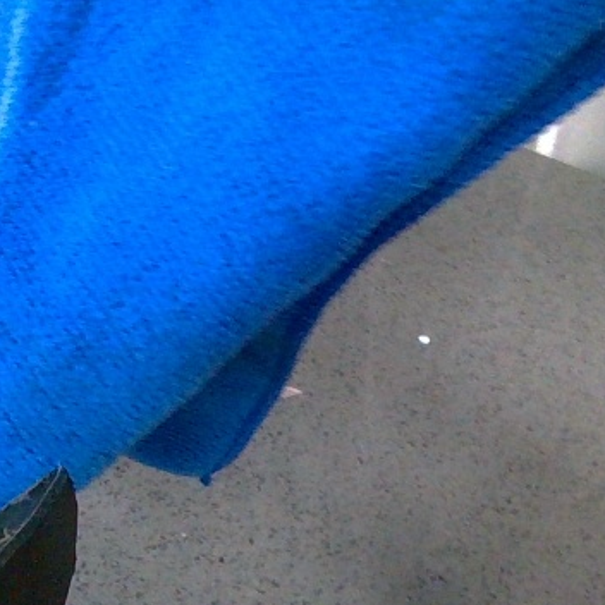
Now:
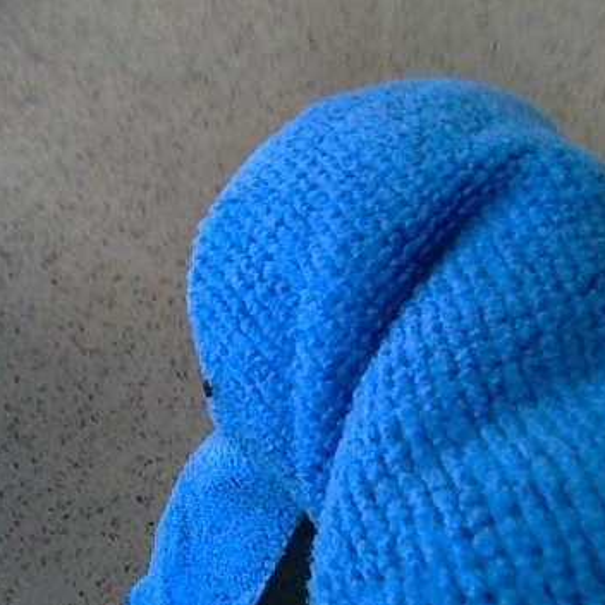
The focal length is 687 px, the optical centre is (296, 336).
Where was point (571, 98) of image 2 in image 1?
[500, 232]
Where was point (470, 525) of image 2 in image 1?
moved
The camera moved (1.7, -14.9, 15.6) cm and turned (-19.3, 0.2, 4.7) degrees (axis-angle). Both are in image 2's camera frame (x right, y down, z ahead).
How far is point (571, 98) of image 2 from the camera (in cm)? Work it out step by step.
Same point in image 1: (500, 232)
Lens distortion: small
Without the rotation = (500, 232) rotated by (19.3, -0.2, -4.7) degrees = (502, -47)
Parallax in y = -47 - 98 = -145 px
Pixels from centre = -47 - 336 = -383 px
Depth = (focal length * move down - pixels from centre * move ahead) / parallax = (687 * (-14.9) - (-383) * 15.6) / (-145) = (-10236.3 - (-5974.8)) / (-145) = -4261.5 / (-145) = 29.4 cm
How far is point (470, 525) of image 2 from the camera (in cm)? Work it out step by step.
Same point in image 1: it moved, so can't triangulate
Depth ~ 5.5 cm
